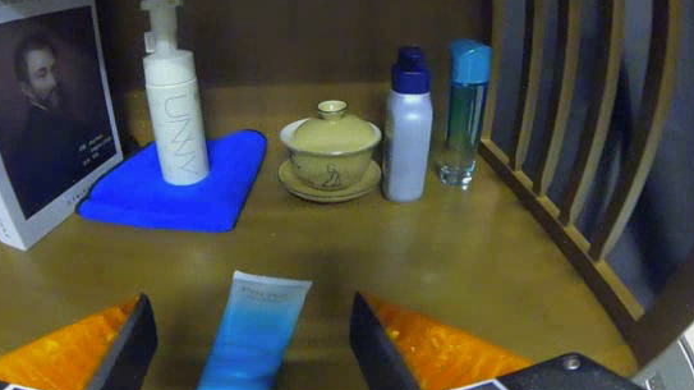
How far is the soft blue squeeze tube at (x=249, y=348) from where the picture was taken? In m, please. 0.191 metres from the camera.
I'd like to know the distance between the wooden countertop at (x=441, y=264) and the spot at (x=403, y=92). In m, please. Best guess: 0.150 metres.
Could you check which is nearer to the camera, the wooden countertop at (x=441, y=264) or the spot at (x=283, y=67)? the wooden countertop at (x=441, y=264)
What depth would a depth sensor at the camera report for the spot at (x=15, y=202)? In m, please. It's 0.250 metres away.
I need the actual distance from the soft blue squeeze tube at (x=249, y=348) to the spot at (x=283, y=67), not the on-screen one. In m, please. About 0.329 metres.
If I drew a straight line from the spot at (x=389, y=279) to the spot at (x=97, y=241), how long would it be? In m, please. Somewhere around 0.227 metres.
